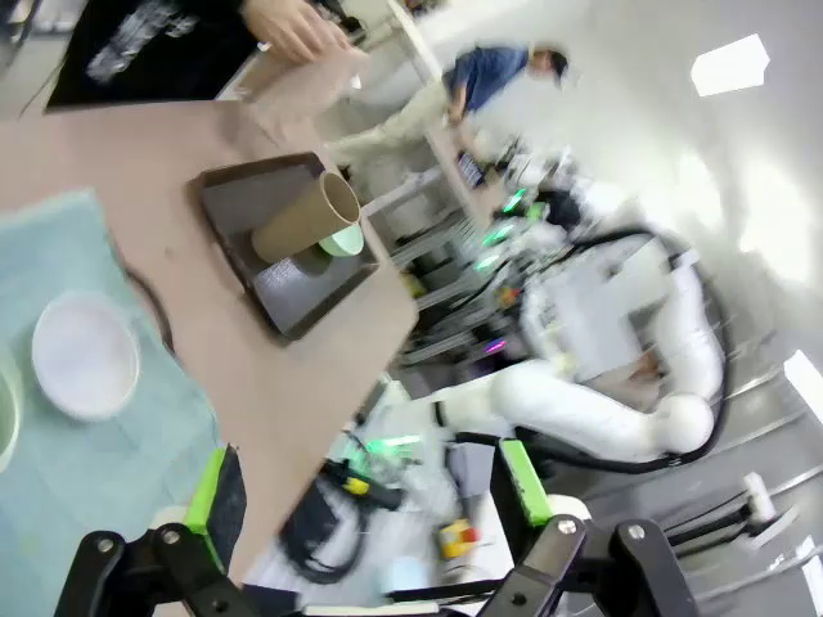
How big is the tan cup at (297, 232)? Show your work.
Actual span ≈ 17.0 cm
Edges: (265, 260), (350, 188)
Apparent span = √((350 − 265)² + (260 − 188)²) = 111 px
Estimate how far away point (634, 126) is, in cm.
358.1
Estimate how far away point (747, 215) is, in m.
2.900
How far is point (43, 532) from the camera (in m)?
0.295
